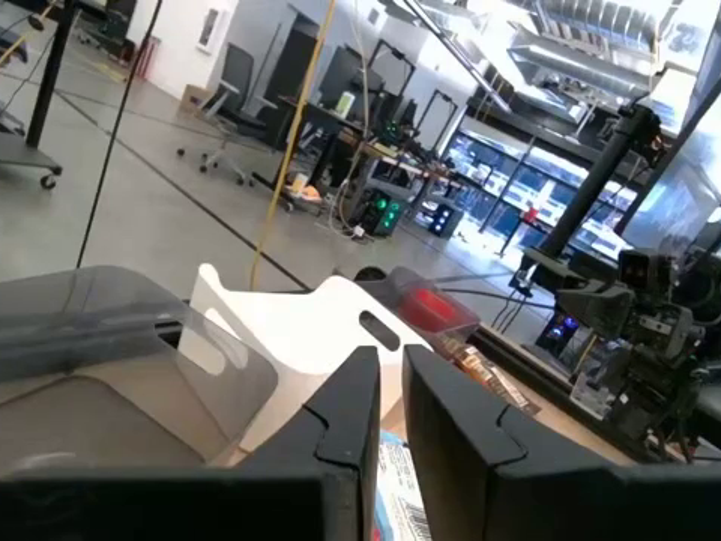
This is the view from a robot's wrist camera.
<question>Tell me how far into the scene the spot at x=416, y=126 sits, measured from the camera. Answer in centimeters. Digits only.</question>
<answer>540.8</answer>
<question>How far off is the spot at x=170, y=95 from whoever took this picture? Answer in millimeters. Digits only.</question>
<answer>5468</answer>
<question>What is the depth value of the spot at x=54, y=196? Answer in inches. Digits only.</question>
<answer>98.4</answer>
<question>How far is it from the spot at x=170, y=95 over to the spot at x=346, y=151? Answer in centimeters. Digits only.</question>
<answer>225.7</answer>
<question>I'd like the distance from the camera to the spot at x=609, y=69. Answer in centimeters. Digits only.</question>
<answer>495.0</answer>
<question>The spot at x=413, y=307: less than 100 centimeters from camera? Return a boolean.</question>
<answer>True</answer>
